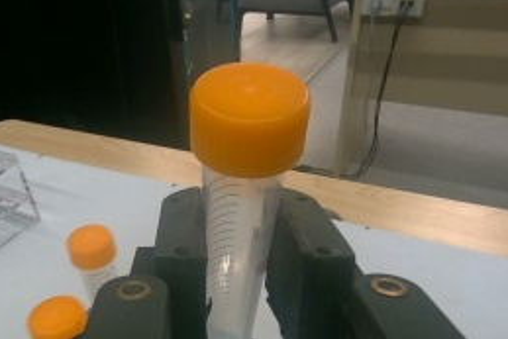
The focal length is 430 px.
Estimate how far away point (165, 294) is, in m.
0.070
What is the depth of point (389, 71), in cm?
137.0
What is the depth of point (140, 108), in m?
1.576
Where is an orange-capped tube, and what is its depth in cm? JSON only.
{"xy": [250, 96], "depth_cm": 6.6}
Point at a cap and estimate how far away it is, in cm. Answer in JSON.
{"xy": [91, 247], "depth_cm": 18.9}
